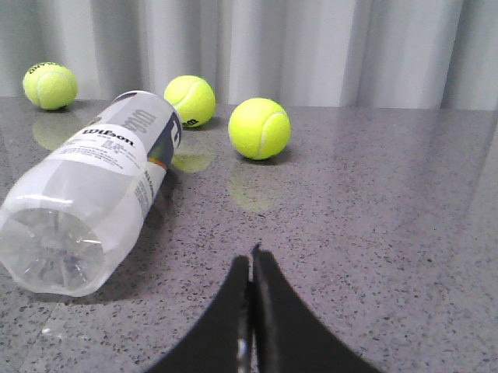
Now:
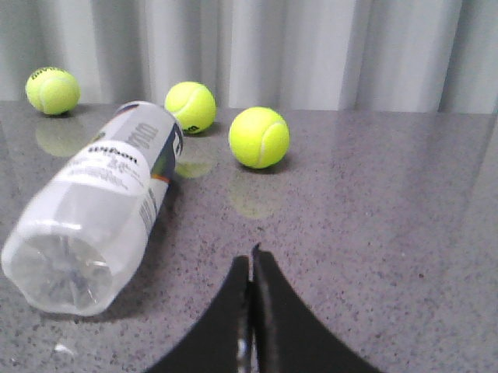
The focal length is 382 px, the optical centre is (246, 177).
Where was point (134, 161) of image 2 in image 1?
[130, 143]
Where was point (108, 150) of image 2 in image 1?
[103, 132]
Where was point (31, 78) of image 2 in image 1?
[28, 72]
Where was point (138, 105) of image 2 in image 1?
[136, 93]
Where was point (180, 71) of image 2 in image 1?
[179, 69]
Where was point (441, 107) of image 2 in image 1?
[443, 104]
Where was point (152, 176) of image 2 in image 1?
[148, 159]
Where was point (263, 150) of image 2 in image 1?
[263, 140]
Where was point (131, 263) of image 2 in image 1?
[125, 242]
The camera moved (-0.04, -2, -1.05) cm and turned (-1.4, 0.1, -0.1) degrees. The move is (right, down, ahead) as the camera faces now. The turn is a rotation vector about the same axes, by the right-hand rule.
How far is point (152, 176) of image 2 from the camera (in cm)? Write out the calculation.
Match in image 1: (148, 159)
Lens distortion: small
With the camera's turn undone = (148, 159) rotated by (1.4, -0.1, 0.1) degrees = (147, 149)
Disparity in y = 149 - 176 = -27 px
Pixels from centre = 149 - 177 = -28 px
Depth = (focal length * move down - pixels from centre * move ahead) / disparity = (382 * (-2) - (-28) * (-1.05)) / (-27) = (-764 - 29.4) / (-27) = -793.4 / (-27) = 29.4 cm
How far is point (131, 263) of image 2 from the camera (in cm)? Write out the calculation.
Match in image 1: (125, 242)
Lens distortion: small
With the camera's turn undone = (125, 242) rotated by (1.4, -0.1, 0.1) degrees = (125, 232)
Disparity in y = 232 - 263 = -31 px
Pixels from centre = 232 - 177 = 55 px
Depth = (focal length * move down - pixels from centre * move ahead) / disparity = (382 * (-2) - 55 * (-1.05)) / (-31) = (-764 - (-57.75)) / (-31) = -706.25 / (-31) = 22.8 cm
